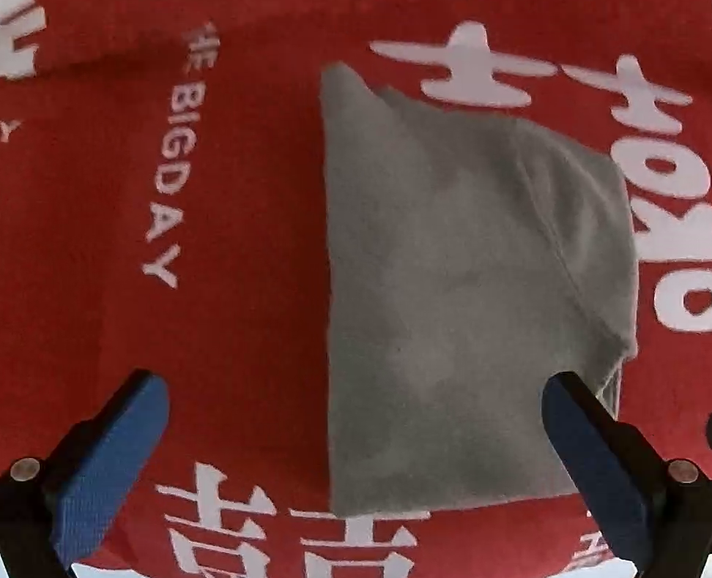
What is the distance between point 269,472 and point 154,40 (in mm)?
391

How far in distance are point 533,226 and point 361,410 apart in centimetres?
17.0

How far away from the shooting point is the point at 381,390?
0.273m

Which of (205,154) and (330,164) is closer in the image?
(330,164)

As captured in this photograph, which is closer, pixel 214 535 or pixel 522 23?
pixel 214 535

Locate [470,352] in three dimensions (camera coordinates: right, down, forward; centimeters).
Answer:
(7.2, 4.1, 27.9)

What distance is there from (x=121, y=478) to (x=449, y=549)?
0.302 meters

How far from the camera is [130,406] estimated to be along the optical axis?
101mm

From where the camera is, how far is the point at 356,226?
28.5 centimetres

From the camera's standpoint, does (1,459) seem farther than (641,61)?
No

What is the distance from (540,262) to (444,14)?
0.825ft

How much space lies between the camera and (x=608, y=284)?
294mm

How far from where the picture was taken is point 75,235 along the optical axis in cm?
34.9

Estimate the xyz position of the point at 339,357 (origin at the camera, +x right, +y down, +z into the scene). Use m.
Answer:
(-0.010, 0.042, 0.279)

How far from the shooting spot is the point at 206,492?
12.14 inches

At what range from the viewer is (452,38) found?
1.293 ft

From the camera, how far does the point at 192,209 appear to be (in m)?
0.353

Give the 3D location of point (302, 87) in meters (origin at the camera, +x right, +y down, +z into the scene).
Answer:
(-0.049, -0.181, 0.380)

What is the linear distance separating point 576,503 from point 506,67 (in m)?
0.409

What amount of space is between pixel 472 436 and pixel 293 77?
335mm

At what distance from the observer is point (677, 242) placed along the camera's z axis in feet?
1.175
